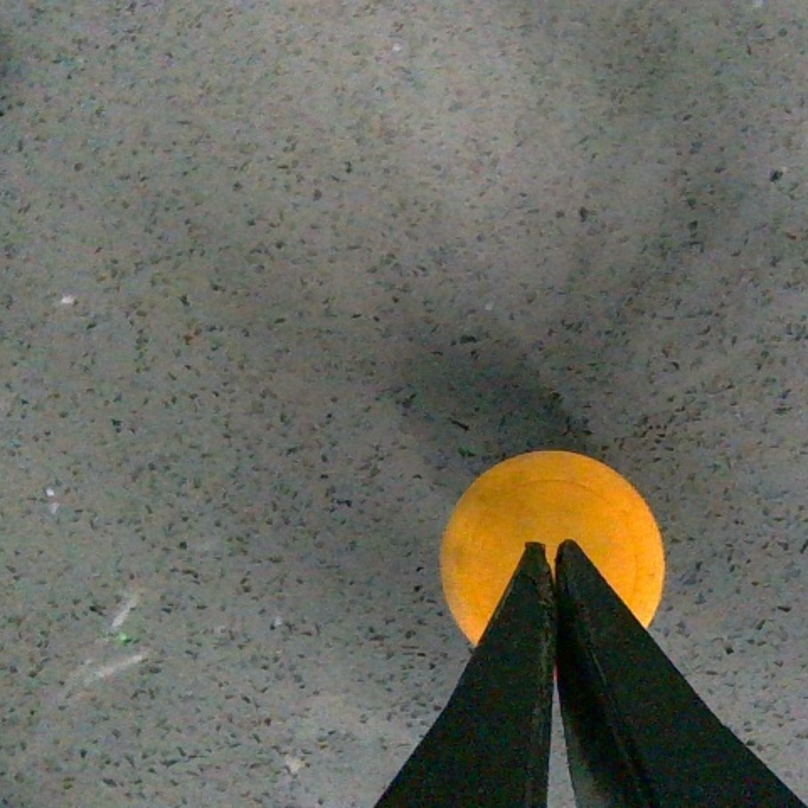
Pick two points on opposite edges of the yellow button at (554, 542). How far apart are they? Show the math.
Physical span ≈ 3.8 cm
Endpoints: (441, 554), (659, 532)
Span in the image = √((659 - 441)² + (554 - 532)²) = 219 px
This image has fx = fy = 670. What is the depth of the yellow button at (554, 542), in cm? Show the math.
Depth = focal length × physical span / span in the image = 670 × 3.8 / 219 = 11.6 cm
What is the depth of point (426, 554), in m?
0.18
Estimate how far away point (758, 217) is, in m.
0.19
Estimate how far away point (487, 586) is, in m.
0.11
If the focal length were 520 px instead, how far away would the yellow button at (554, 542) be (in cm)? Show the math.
Depth = focal length × physical span / span in the image = 520 × 3.8 / 219 = 9.0 cm
